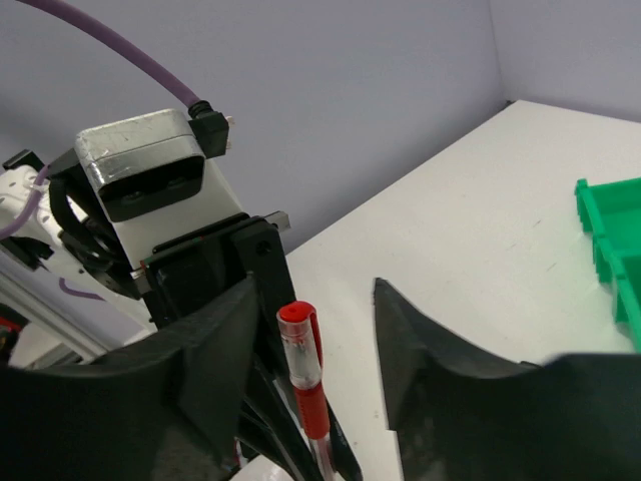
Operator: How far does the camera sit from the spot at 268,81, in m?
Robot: about 0.672 metres
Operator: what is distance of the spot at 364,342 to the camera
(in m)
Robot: about 0.551 metres
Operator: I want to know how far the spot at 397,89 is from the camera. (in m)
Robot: about 0.776 metres
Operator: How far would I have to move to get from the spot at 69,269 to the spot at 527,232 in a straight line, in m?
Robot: about 0.603 metres
